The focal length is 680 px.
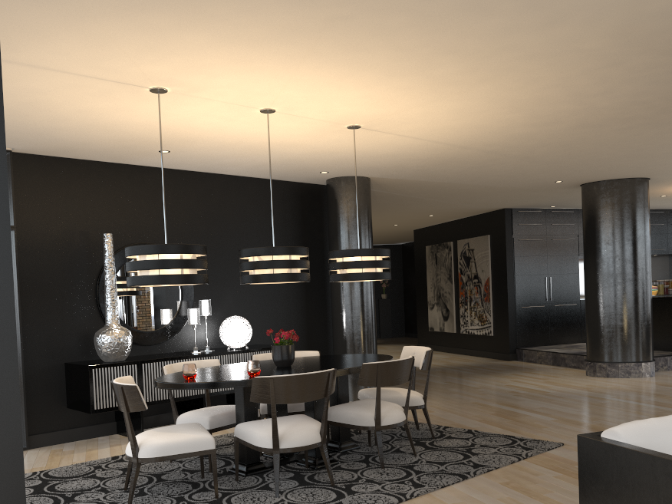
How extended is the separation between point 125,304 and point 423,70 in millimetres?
4008

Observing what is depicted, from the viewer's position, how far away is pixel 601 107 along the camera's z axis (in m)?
5.56

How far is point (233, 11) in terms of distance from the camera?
351cm

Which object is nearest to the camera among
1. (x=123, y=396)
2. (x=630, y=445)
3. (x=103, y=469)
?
(x=630, y=445)

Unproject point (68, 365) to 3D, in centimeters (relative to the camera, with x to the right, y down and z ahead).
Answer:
(-253, 108, 641)

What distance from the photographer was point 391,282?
1983cm

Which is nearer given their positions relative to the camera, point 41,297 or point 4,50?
point 4,50

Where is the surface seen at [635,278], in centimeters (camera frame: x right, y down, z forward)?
(410, 37, 917)

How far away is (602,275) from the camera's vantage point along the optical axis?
9.33 m

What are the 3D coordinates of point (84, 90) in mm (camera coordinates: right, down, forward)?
(-1681, -1067, 4693)

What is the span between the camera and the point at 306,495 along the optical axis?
13.9 feet

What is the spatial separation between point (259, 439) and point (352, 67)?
247 centimetres

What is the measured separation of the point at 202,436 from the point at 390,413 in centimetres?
145

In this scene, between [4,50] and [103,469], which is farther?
[103,469]

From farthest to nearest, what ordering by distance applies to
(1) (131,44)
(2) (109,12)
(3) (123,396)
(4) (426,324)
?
(4) (426,324)
(3) (123,396)
(1) (131,44)
(2) (109,12)

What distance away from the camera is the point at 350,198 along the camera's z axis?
27.2 feet

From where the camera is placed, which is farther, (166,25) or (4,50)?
(4,50)

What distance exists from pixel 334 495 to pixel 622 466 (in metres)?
2.40

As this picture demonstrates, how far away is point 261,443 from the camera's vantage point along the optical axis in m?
4.36

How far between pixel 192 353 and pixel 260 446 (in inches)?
111

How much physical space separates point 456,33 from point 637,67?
1.50m

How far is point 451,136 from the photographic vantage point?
6.39m

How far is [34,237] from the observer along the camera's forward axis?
21.1 feet
